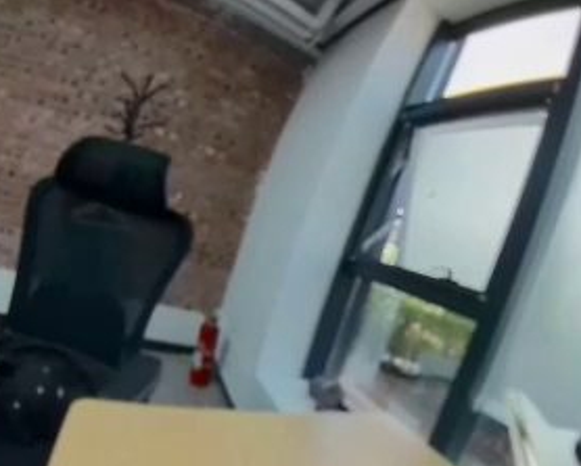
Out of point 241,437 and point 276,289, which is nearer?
point 241,437

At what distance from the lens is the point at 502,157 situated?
3.777ft

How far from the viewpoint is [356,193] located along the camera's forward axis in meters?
1.70

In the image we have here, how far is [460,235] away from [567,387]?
2.513 feet

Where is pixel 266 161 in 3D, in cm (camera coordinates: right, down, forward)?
(-20.0, -57.1, 273.9)

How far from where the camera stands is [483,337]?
2.522ft

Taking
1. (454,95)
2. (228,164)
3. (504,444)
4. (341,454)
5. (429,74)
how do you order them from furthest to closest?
1. (228,164)
2. (429,74)
3. (454,95)
4. (504,444)
5. (341,454)

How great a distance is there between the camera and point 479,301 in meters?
0.87

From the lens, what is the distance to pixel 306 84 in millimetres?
2771

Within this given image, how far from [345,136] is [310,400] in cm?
132.8

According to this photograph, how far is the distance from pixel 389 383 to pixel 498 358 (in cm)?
72.4

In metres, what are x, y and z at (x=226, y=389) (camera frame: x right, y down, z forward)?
(-0.461, 0.967, 1.944)

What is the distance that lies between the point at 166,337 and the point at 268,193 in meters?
1.35

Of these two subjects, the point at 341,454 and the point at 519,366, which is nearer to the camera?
the point at 341,454

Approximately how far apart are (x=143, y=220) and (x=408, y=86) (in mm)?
1534

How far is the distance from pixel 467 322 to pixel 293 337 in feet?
2.97

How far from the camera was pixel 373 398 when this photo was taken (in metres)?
1.43

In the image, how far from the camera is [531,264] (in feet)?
2.57

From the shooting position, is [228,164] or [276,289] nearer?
[276,289]

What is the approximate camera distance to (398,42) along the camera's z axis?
5.636 ft

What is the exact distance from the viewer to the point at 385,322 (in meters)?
1.55

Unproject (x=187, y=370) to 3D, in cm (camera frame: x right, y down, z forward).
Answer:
(-80.0, 94.2, 223.9)

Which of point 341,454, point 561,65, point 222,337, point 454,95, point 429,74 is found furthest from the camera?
point 222,337
